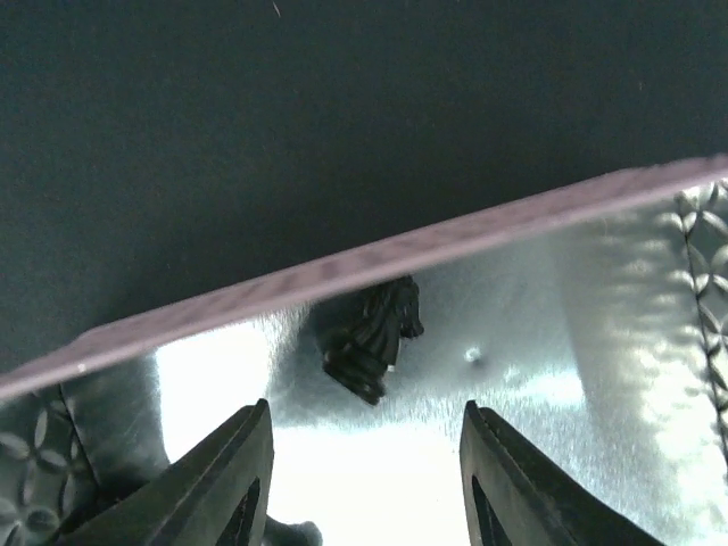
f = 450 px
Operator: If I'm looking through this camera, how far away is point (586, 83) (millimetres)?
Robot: Estimated at 120 millimetres.
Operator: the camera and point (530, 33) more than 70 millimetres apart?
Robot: yes
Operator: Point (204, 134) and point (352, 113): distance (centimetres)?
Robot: That's roughly 3.8 centimetres.
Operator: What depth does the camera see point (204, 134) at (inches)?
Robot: 4.4 inches or so.
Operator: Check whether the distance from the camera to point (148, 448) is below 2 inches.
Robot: no
